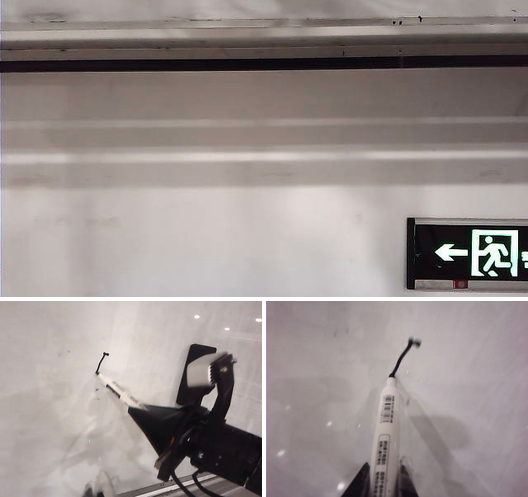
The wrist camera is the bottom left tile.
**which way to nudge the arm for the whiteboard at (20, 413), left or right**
left

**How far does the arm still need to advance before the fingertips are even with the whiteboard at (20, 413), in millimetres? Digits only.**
181

